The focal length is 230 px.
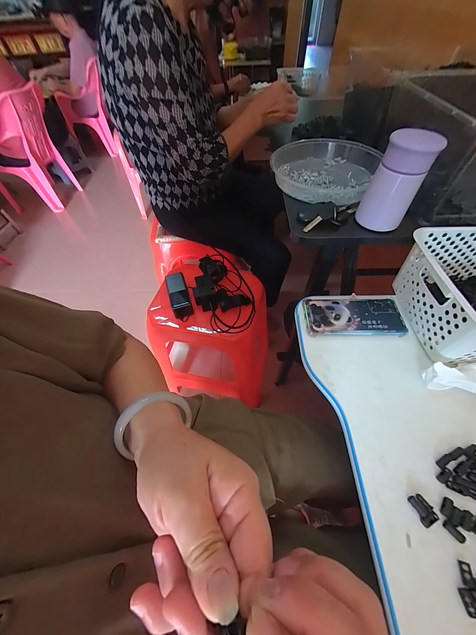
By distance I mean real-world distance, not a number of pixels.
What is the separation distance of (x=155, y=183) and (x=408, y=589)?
909 millimetres

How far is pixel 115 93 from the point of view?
0.56 metres

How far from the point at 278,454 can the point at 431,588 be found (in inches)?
7.96

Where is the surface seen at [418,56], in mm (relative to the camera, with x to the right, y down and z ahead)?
(650, -939, 839)

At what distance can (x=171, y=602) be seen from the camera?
0.366 ft

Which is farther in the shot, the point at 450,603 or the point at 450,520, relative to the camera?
the point at 450,520

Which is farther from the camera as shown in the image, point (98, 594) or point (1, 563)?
point (98, 594)

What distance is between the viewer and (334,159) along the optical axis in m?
0.57

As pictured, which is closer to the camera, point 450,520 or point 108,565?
point 108,565

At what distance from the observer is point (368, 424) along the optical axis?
32.2 centimetres

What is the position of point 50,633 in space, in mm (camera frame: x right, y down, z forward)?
(-110, 185, 136)

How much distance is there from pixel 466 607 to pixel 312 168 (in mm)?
723

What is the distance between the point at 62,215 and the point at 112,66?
7.291ft

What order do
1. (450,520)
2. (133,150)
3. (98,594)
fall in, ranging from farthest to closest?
(133,150) → (450,520) → (98,594)

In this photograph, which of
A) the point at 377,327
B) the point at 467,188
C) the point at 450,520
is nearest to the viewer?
the point at 450,520

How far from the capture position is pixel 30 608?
0.13 m

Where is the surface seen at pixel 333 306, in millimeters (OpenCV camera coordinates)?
(175, -20, 427)

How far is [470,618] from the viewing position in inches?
8.64

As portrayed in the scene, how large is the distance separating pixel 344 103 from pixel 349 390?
985mm

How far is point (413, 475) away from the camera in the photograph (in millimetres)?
286

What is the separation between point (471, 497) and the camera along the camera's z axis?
0.27 metres

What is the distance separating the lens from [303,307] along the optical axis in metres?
0.43

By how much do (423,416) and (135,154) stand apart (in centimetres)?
86.5
